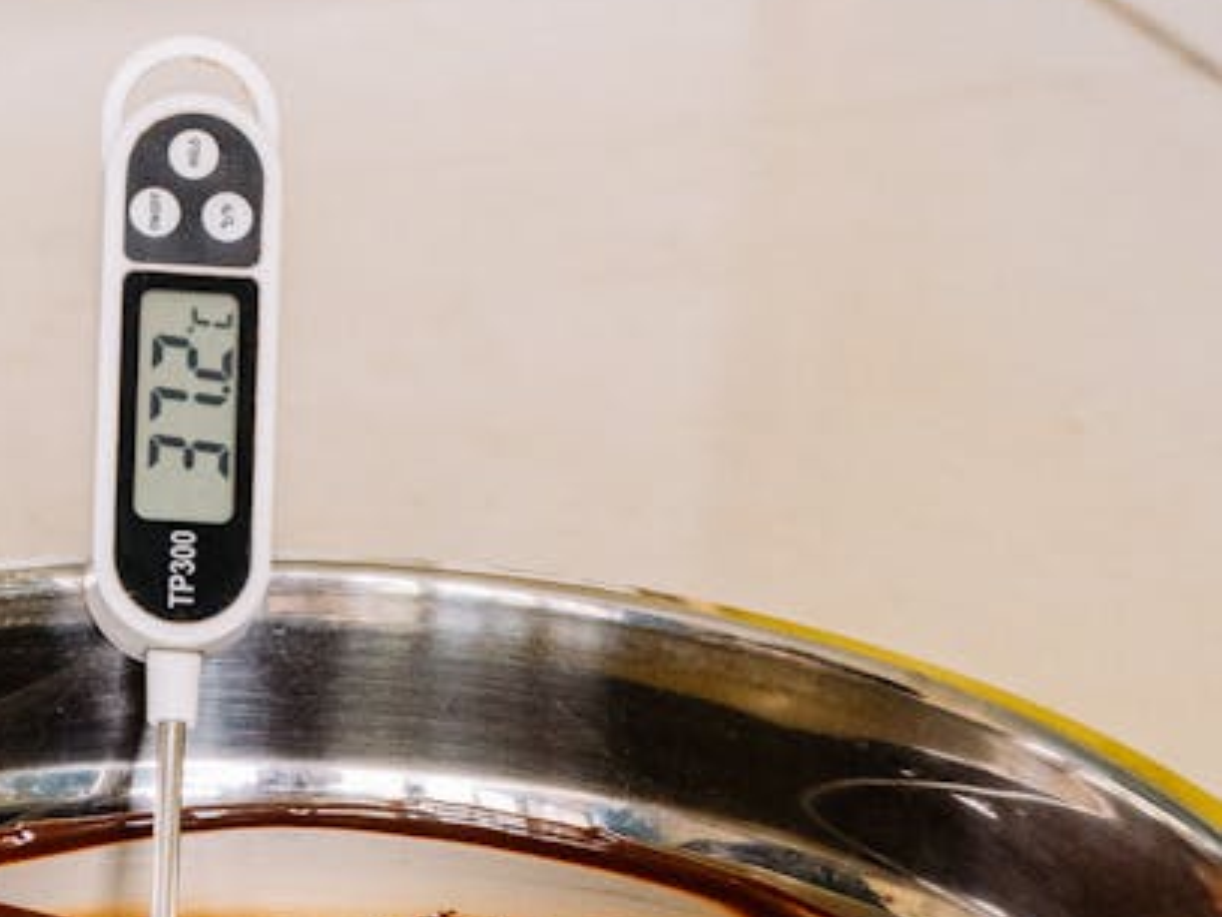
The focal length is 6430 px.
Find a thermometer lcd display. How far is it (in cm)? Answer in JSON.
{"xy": [187, 406], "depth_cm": 87.3}
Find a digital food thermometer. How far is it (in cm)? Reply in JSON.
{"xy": [184, 489], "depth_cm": 88.0}
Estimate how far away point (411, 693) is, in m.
0.968
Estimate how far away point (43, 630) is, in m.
0.969
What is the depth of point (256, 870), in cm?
98.1
